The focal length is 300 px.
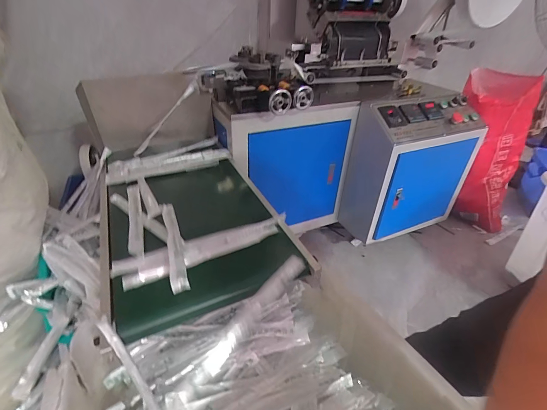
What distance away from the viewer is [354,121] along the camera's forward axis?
0.976 metres

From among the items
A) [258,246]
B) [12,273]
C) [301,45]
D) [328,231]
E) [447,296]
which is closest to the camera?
[258,246]

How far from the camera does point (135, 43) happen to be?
1.110 metres

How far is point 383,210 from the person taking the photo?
40.12 inches

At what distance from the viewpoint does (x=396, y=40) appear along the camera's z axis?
1078 millimetres

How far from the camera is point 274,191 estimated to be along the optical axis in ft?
3.362

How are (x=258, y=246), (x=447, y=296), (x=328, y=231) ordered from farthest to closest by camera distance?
(x=328, y=231)
(x=447, y=296)
(x=258, y=246)

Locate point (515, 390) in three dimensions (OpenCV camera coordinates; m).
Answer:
(0.193, 0.147, 0.238)

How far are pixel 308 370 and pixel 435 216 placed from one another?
34.66 inches

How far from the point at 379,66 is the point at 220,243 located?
90.4cm

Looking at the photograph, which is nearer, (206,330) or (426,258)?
(206,330)

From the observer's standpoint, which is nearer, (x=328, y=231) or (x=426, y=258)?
(x=426, y=258)

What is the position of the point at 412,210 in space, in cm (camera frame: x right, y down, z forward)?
(50.0, 1.9, 107.5)

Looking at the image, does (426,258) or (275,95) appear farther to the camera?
(426,258)

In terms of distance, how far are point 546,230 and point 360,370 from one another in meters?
0.805

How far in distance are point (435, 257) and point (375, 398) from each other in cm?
84.8

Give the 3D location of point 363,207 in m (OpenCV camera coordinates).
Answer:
(0.319, 0.010, 1.058)

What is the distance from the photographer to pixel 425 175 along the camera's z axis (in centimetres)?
101.2

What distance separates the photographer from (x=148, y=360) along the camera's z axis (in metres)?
0.545

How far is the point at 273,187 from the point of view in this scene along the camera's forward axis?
3.322 ft

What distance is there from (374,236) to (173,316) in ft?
2.682

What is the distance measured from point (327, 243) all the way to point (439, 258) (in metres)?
0.441

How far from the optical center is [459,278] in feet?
3.688
